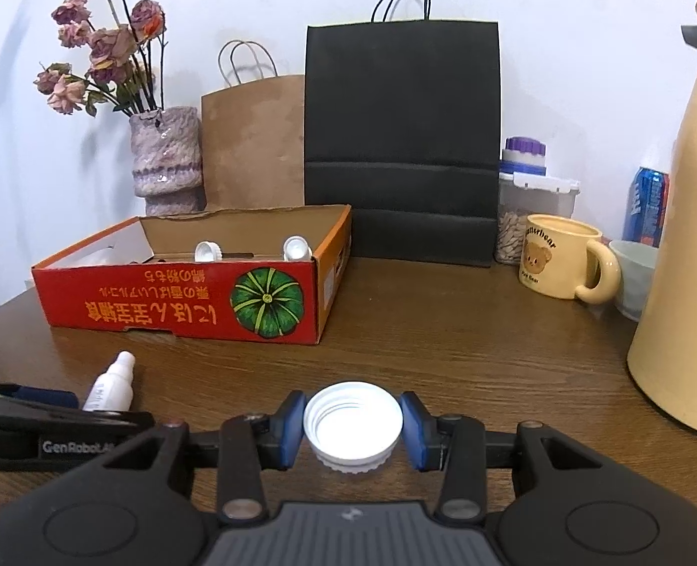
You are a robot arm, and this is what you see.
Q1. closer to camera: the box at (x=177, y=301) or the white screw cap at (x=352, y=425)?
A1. white screw cap

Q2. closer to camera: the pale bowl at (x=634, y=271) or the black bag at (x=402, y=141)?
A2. pale bowl

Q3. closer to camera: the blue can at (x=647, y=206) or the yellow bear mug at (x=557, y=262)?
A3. yellow bear mug

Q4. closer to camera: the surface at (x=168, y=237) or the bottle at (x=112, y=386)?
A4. bottle at (x=112, y=386)

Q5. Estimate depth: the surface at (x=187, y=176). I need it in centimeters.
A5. 57.1

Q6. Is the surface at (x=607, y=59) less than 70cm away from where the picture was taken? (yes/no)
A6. Yes.

